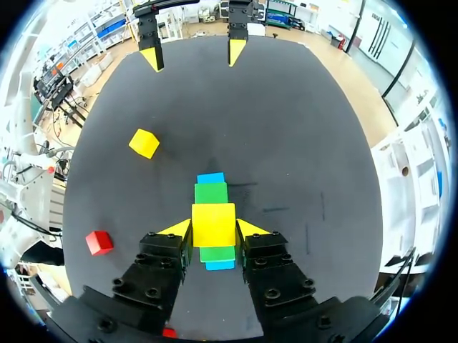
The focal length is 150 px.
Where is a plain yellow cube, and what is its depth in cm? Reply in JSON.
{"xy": [144, 143], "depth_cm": 19.3}
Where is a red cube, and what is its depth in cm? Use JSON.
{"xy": [104, 243], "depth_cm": 15.2}
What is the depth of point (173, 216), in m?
0.184
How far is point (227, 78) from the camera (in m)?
0.273
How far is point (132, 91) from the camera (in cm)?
28.2
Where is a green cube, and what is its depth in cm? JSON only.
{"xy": [207, 193], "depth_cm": 15.5}
